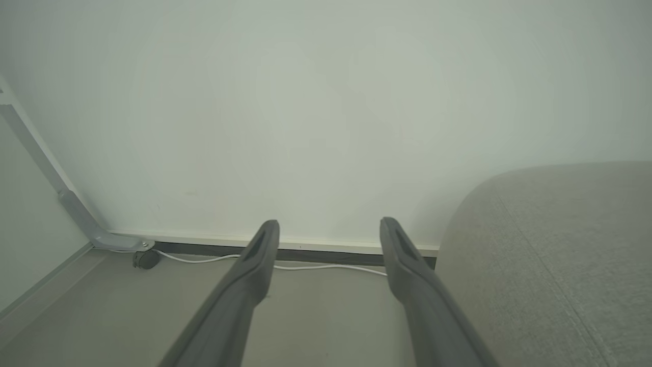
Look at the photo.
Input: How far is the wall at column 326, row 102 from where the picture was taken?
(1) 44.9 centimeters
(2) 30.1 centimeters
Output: (1)
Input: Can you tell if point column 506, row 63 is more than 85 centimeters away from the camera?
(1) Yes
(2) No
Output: (2)
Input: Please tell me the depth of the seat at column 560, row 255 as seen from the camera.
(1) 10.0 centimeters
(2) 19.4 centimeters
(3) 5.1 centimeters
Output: (2)
